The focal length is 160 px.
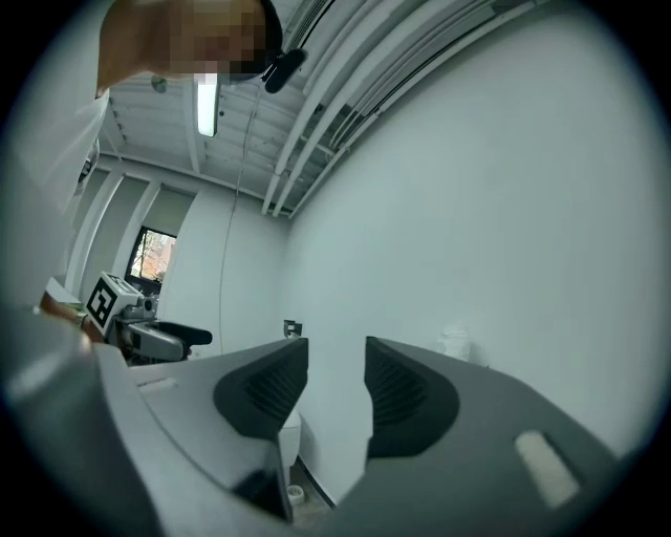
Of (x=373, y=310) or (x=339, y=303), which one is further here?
(x=339, y=303)

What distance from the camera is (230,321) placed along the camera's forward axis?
71.82 inches

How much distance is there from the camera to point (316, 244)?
1373 mm

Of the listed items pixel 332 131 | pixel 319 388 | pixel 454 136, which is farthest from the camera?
pixel 332 131

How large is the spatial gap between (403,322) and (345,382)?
420 mm

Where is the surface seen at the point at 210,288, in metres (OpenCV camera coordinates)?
(-1.667, 0.317, 1.762)

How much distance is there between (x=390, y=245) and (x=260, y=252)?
207.8 centimetres

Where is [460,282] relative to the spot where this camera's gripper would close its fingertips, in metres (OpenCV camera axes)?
(0.359, -0.003, 0.276)

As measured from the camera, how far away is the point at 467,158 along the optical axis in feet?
1.337

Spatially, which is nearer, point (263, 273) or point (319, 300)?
point (319, 300)

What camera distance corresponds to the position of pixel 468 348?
0.271 metres

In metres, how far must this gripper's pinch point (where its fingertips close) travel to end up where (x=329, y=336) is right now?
0.825

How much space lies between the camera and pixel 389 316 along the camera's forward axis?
566mm

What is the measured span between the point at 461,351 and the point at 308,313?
3.372ft

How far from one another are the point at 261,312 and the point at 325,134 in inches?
89.44

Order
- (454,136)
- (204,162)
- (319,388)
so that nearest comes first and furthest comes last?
(454,136), (319,388), (204,162)

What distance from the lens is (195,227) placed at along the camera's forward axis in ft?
5.748

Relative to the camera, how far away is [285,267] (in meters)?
2.117

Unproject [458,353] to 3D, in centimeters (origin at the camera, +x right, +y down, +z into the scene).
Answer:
(26.3, 19.2, 26.6)

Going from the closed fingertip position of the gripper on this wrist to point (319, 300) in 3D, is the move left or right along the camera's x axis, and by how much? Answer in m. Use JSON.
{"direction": "left", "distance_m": 0.112}

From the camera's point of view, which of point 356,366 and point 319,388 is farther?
point 319,388

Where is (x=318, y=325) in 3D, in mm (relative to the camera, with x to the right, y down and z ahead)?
(-120, 396, 993)

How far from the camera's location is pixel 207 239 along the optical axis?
1.829m

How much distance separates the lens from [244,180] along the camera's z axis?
2040mm

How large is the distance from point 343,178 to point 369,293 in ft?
3.404

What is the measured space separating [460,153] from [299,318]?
56.97 inches

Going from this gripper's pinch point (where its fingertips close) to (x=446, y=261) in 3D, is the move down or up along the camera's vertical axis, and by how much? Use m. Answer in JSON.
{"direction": "up", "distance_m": 0.063}
